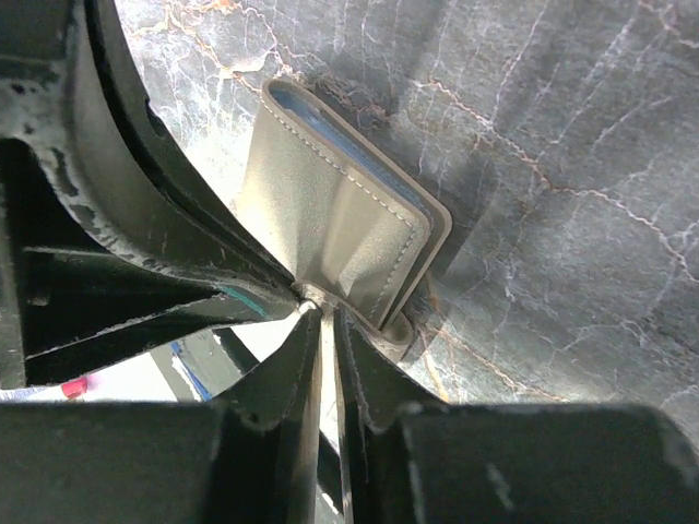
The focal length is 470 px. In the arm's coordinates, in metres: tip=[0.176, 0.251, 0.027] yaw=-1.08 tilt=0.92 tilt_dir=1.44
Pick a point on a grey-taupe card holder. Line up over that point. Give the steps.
Grey-taupe card holder: pixel (345, 218)
Where the gripper would land: (374, 296)
Gap right in the image ~ 0.001 m
Gap up in the image ~ 0.032 m
Image right, in the arm's axes = (cos(yaw), sin(yaw)) = (cos(-1.08), sin(-1.08)) = (0.471, -0.882)
Image up, in the arm's axes = (-sin(yaw), cos(yaw)) = (0.882, 0.471)
Move = gap right * image right + gap up * image up = 0.001 * (0.471, -0.882) + 0.032 * (0.882, 0.471) = (0.029, 0.014) m
Target = tip + move = (0.176, 0.251) + (0.029, 0.014) = (0.205, 0.265) m
Length of the move = sqrt(0.029**2 + 0.014**2) = 0.032 m
Already lined up (within 0.02 m)? 0.032 >= 0.02, so no
